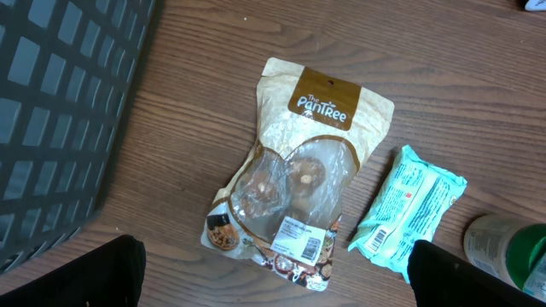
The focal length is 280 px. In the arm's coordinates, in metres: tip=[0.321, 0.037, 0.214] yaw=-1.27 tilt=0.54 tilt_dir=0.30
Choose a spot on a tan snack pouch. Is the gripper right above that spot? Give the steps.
Tan snack pouch: at (271, 223)
Going straight down, the gripper lands at: (273, 202)
Offset right in the image ≈ -0.001 m
Offset up in the image ≈ -0.021 m
Image right, in the arm's axes = (cos(yaw), sin(yaw)) = (cos(-1.27), sin(-1.27)) = (0.296, -0.955)
Image up, in the arm's axes = (-sin(yaw), cos(yaw)) = (0.955, 0.296)
Move = offset right * image right + offset up * image up = -0.001 * (0.296, -0.955) + (-0.021) * (0.955, 0.296) = (-0.020, -0.005) m
Target = tip + move = (0.321, 0.037) + (-0.020, -0.005) = (0.301, 0.032) m
Length of the move = sqrt((-0.020)^2 + (-0.005)^2) = 0.021 m
Lined up (within 0.02 m)? 0.021 >= 0.02, so no
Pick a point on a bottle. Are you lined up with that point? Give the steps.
Bottle: at (505, 239)
Going straight down, the gripper lands at: (273, 202)
Offset right in the image ≈ 0.218 m
Offset up in the image ≈ -0.030 m
Image right, in the arm's axes = (cos(yaw), sin(yaw)) = (cos(-1.27), sin(-1.27)) = (0.296, -0.955)
Image up, in the arm's axes = (-sin(yaw), cos(yaw)) = (0.955, 0.296)
Move = offset right * image right + offset up * image up = 0.218 * (0.296, -0.955) + (-0.030) * (0.955, 0.296) = (0.036, -0.217) m
Target = tip + move = (0.321, 0.037) + (0.036, -0.217) = (0.357, -0.180) m
Length of the move = sqrt(0.036^2 + (-0.217)^2) = 0.220 m
Lined up (within 0.02 m)? 0.220 >= 0.02, so no
